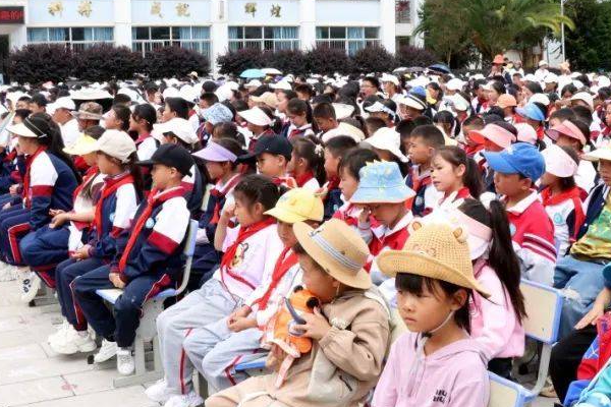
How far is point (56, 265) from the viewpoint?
6.98 meters

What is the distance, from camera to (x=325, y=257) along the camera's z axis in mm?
3534

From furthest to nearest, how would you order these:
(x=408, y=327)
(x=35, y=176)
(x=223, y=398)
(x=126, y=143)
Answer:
(x=35, y=176) → (x=126, y=143) → (x=223, y=398) → (x=408, y=327)

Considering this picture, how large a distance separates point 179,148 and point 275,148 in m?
0.76

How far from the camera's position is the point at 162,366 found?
5.87 metres

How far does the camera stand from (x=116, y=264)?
5.92 meters

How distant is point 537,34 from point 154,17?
17.3m

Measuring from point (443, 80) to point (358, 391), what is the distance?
43.8 feet

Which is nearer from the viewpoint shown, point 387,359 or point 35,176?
point 387,359

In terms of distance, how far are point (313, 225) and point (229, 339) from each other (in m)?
0.73

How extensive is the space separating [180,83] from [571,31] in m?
34.8

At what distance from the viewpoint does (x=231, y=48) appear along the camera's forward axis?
124ft

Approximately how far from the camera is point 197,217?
23.9 ft

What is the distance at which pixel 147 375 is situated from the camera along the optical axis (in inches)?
234

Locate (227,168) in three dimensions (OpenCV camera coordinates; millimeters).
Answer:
(-555, -252, 6515)

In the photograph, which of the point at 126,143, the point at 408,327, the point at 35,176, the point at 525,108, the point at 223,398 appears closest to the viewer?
the point at 408,327

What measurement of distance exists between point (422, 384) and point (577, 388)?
0.76m

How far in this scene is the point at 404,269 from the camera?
3.06 metres

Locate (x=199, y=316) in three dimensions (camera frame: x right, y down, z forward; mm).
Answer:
(-591, 631, 5091)

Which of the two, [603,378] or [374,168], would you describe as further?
[374,168]

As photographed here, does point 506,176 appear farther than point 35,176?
No

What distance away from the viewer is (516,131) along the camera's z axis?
7555 mm

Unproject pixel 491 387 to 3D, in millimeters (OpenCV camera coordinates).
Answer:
(635, 627, 3089)
